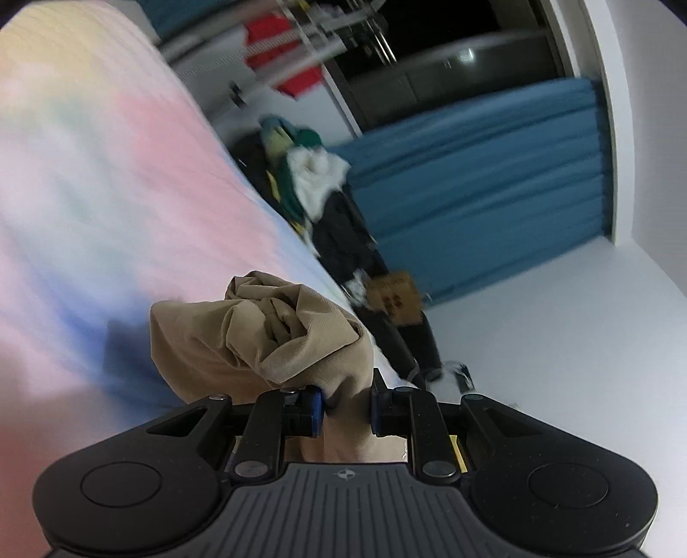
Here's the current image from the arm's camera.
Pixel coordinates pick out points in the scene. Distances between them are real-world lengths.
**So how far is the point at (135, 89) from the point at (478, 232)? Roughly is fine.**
My estimate is 2.00 meters.

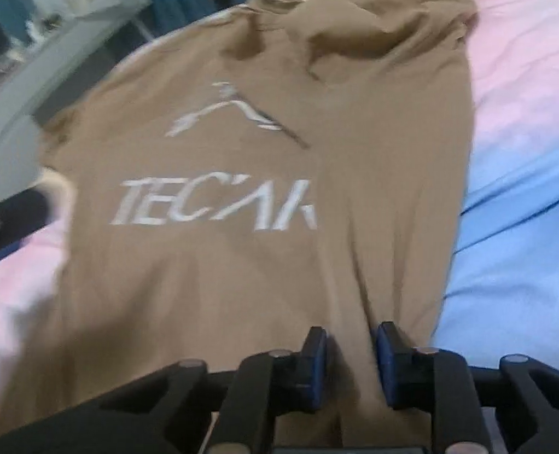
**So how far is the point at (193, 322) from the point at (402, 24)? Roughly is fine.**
My estimate is 0.26 meters.

